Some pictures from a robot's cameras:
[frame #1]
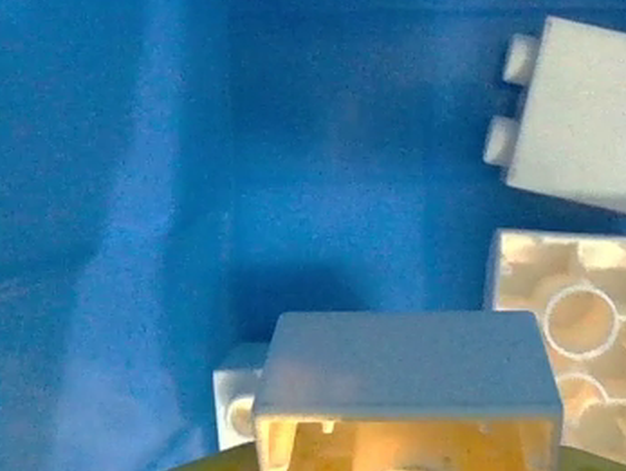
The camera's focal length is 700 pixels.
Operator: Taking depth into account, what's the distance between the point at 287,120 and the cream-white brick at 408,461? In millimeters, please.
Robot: 84 millimeters.
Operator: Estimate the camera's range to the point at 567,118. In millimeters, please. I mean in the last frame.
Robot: 124 millimeters.
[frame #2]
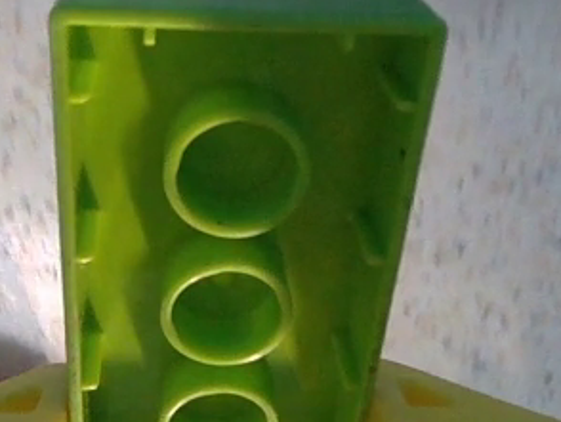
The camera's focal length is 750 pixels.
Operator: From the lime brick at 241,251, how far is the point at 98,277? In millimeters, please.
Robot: 17 millimeters.
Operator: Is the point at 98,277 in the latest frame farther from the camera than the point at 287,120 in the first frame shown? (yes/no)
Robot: No.
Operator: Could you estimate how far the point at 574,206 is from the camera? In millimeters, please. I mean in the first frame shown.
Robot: 138 millimeters.
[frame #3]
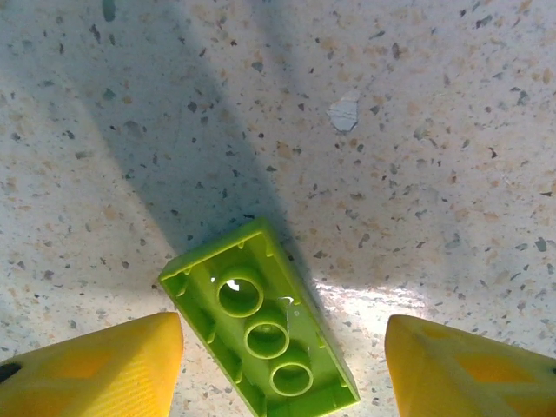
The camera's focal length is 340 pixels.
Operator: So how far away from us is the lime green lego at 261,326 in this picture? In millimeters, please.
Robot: 98 millimeters.
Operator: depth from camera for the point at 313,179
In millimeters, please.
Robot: 94 millimeters.
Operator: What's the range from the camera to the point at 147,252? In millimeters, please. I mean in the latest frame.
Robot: 101 millimeters.
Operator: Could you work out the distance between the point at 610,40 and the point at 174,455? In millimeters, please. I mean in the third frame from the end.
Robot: 108 millimeters.
